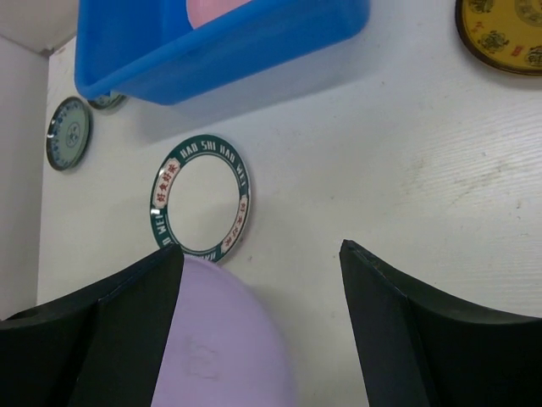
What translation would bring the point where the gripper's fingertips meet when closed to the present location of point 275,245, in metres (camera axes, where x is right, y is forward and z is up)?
(0.009, 0.242, -0.027)

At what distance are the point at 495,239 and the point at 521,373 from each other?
280 millimetres

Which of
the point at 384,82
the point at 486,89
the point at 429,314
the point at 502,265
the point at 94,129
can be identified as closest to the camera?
the point at 429,314

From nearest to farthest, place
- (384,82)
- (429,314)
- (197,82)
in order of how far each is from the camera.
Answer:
(429,314)
(384,82)
(197,82)

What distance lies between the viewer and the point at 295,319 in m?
0.368

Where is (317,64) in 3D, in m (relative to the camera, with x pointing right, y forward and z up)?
(0.052, 0.390, 0.165)

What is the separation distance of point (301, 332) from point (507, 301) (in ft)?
0.636

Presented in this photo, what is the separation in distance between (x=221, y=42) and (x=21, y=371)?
348 millimetres

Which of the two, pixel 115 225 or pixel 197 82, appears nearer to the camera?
pixel 197 82

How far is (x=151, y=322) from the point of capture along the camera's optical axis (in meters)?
0.110

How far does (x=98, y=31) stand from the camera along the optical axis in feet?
1.523

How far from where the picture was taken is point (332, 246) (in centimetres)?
35.5

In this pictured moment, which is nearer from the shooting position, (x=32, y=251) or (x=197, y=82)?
(x=197, y=82)

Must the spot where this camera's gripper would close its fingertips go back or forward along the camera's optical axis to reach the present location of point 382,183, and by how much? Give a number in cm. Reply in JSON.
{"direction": "forward", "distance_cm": 18.6}

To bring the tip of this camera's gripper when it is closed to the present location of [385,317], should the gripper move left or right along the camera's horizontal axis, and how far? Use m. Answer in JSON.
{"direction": "right", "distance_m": 0.036}

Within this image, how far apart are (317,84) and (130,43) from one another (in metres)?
0.305

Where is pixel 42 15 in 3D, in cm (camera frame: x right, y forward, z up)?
(-48.9, 70.4, 40.4)

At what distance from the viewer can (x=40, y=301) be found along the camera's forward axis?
26.10 inches

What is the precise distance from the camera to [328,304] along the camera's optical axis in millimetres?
350

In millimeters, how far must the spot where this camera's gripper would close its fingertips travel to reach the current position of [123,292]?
68

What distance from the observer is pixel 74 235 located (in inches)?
24.52

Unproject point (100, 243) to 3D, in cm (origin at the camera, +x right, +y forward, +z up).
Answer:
(-29.9, 57.8, -6.6)

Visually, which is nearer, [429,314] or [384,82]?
[429,314]

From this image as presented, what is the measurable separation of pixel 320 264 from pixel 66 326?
30.9cm

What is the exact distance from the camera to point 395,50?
0.343m

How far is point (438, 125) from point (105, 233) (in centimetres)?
52.8

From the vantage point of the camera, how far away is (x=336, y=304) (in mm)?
345
